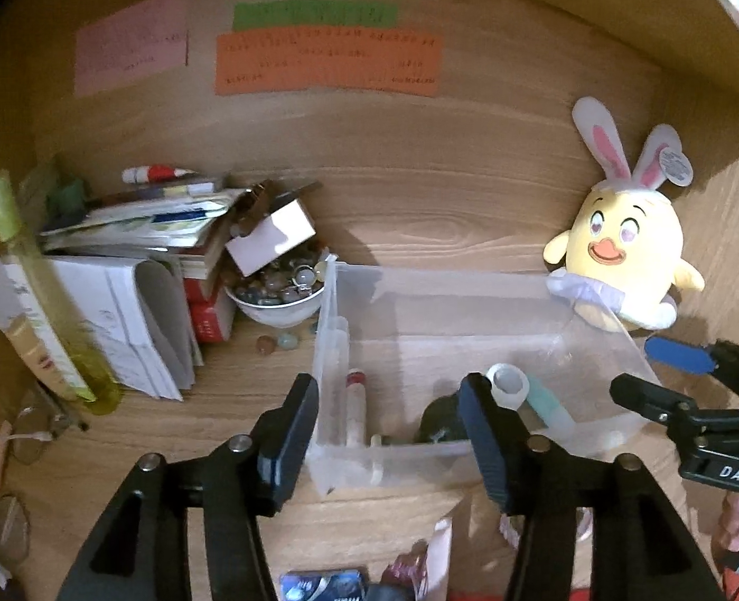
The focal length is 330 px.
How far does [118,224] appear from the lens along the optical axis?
0.18 m

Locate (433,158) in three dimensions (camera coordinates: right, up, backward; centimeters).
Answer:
(6.3, 14.4, -30.1)

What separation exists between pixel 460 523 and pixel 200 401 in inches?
8.60

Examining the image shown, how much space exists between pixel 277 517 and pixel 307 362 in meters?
0.14

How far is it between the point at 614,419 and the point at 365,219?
0.29m

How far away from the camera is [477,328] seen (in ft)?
1.00

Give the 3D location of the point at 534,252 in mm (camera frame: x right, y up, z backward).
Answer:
(219, 64, -390)

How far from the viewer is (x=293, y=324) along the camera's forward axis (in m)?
0.28

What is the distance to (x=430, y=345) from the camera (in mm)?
298

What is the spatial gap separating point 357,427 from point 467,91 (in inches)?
12.26

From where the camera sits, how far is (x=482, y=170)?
31.5cm

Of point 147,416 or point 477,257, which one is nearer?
point 147,416

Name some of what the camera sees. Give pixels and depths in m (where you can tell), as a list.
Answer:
- white tape roll (508, 384): 0.239 m
- yellow bunny-eared plush (621, 263): 0.257 m
- white box (272, 233): 0.251 m
- yellow-green bottle (47, 315)
- dark green bottle (440, 424)
- clear plastic bin (433, 279)

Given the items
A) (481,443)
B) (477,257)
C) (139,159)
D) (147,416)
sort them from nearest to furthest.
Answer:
(481,443) → (147,416) → (139,159) → (477,257)

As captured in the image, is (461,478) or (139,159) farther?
(139,159)

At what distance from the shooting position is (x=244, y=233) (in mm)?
227

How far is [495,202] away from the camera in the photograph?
0.34 metres

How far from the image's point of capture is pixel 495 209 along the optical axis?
1.136 feet
